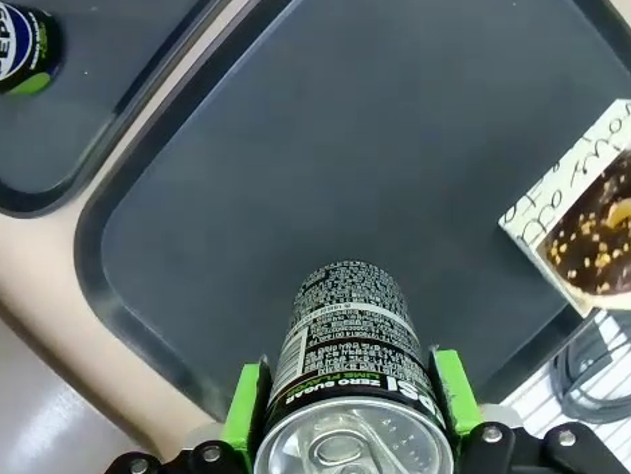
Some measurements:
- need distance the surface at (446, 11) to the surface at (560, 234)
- 0.128 m
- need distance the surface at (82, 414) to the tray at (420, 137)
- 0.298 m
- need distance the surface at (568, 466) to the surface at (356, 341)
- 0.066 m
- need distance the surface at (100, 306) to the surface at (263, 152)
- 0.142 m
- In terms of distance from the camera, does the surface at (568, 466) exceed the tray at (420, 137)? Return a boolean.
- false
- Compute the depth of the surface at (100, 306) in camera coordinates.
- 0.283 m
